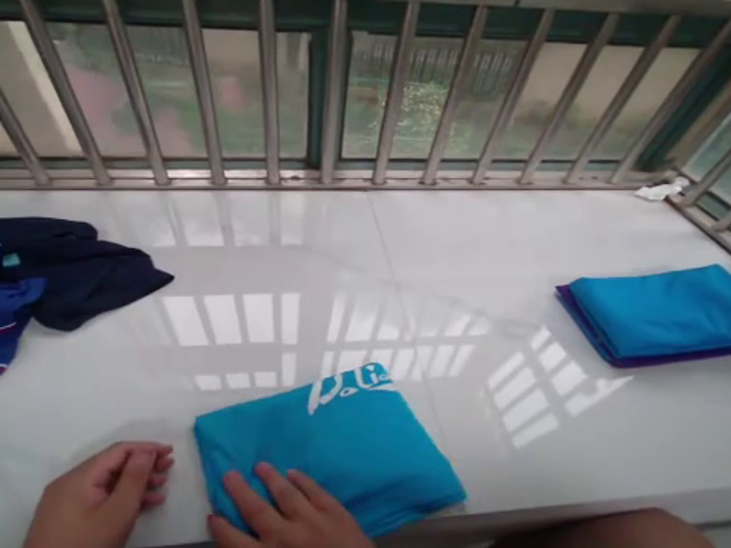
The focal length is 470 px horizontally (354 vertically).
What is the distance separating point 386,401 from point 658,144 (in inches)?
35.94

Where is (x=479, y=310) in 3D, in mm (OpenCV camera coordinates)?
(288, 119, 1221)

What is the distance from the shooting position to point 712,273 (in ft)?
2.246

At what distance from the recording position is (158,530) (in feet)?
1.486

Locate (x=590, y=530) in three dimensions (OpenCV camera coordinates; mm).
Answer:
(293, 441, 666)

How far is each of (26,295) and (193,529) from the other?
39.6 centimetres

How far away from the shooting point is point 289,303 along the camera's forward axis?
1.372 metres

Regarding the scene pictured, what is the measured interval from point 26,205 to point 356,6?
0.677 metres

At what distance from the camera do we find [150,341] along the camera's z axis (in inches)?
53.49

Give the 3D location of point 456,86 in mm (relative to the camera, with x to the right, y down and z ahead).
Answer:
(146, -398, 735)

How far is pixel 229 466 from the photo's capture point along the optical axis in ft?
1.579

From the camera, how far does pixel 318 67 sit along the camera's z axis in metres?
0.728

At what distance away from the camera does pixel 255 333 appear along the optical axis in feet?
4.773

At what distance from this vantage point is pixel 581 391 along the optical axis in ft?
4.697

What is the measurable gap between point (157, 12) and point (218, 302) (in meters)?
0.872

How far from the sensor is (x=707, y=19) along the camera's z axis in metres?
0.712
